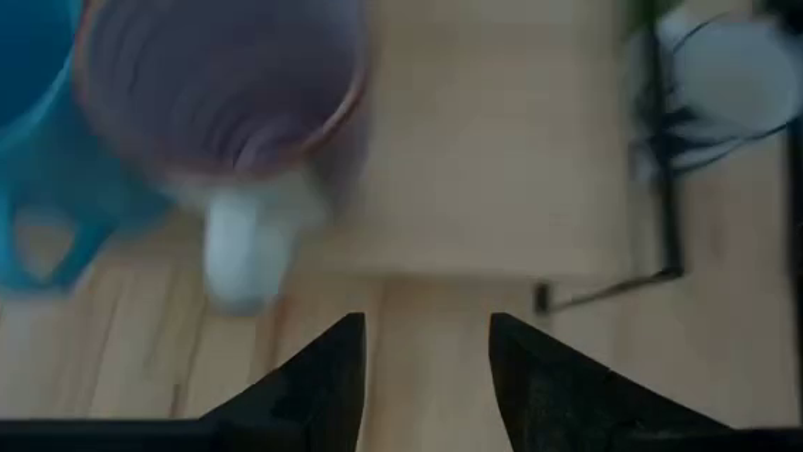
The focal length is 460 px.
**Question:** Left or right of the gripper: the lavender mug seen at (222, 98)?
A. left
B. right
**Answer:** A. left

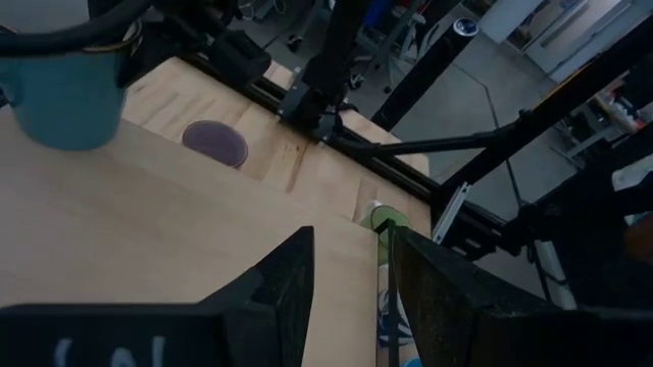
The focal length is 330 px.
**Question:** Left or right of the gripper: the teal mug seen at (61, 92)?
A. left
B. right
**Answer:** A. left

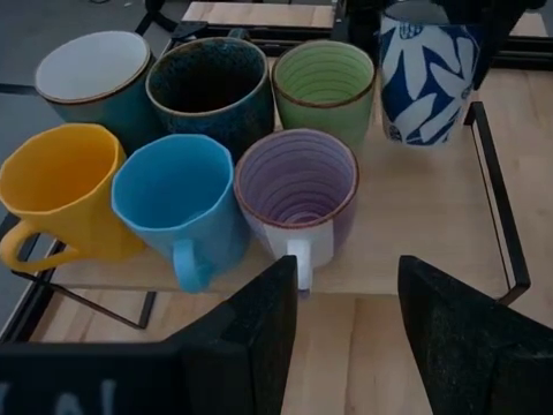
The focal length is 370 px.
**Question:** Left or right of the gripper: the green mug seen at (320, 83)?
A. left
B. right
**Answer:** A. left

